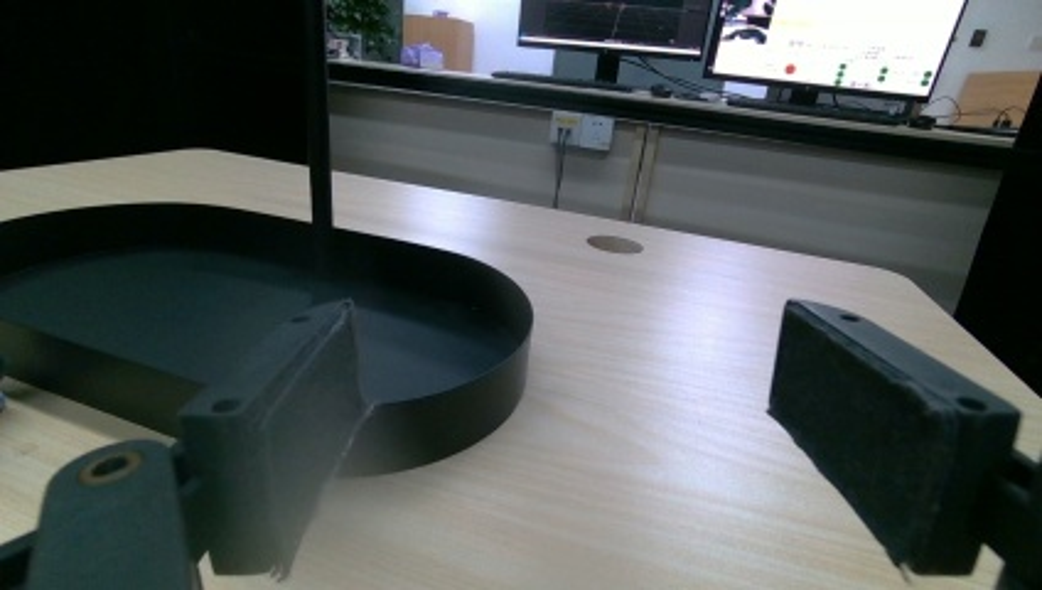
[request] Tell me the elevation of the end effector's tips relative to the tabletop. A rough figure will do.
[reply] 84mm
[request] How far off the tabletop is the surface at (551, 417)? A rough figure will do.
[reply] 0mm
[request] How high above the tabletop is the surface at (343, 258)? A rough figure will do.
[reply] 17mm
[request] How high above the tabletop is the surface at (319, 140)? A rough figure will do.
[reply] 86mm
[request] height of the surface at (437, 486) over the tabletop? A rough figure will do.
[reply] 0mm
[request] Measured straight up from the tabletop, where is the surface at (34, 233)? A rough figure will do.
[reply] 22mm
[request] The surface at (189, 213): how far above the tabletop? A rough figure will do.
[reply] 26mm
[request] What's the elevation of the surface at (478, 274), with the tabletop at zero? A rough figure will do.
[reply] 25mm
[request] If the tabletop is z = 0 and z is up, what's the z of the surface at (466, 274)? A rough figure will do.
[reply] 23mm
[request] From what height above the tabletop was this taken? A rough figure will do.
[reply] 135mm
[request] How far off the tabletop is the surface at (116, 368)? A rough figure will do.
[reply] 20mm
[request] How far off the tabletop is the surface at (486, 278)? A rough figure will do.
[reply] 25mm
